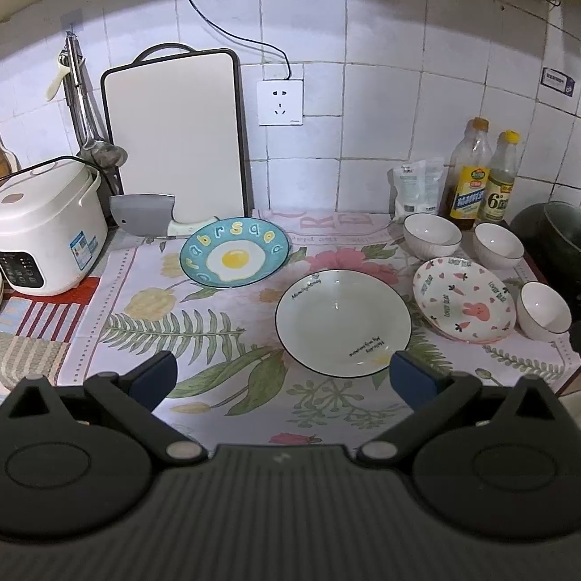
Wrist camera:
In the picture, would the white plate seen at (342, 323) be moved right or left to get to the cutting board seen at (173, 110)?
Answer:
left
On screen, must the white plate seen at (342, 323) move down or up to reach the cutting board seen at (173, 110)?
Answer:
up
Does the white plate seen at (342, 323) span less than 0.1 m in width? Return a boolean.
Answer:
false
